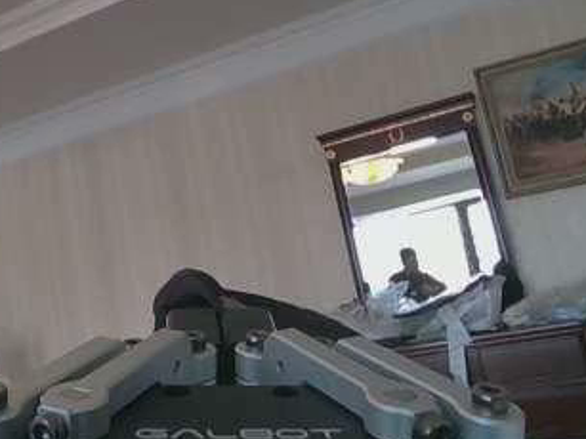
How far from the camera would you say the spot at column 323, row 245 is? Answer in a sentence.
The estimated depth of the spot at column 323, row 245 from the camera is 379 cm.
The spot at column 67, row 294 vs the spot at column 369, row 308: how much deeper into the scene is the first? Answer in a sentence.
The camera's distance to the spot at column 67, row 294 is greater than its distance to the spot at column 369, row 308 by 93 cm.
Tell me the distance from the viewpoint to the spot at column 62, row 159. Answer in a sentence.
Judging by eye, the spot at column 62, row 159 is 438 cm from the camera.
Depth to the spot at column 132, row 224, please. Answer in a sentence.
Along the camera's viewing axis, the spot at column 132, row 224 is 418 cm out.
